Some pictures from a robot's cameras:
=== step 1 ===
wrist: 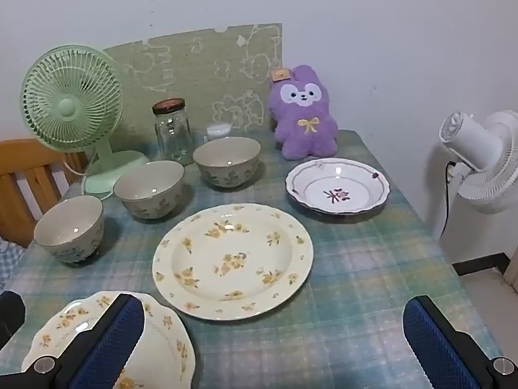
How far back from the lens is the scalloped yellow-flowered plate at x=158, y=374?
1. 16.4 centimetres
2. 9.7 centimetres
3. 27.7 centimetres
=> 3
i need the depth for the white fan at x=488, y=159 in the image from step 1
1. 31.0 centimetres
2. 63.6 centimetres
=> 2
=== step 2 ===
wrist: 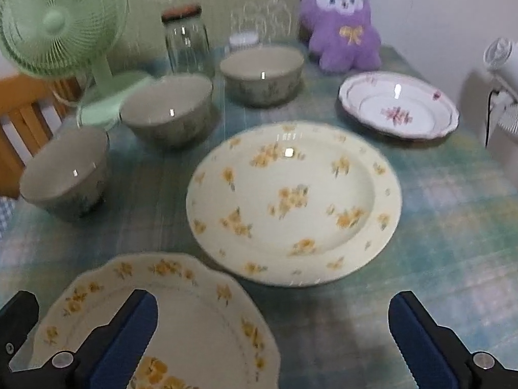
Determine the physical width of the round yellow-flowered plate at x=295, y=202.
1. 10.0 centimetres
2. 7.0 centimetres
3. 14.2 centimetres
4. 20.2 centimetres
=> 4
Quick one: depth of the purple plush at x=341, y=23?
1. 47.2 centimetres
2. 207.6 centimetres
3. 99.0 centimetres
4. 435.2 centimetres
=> 1
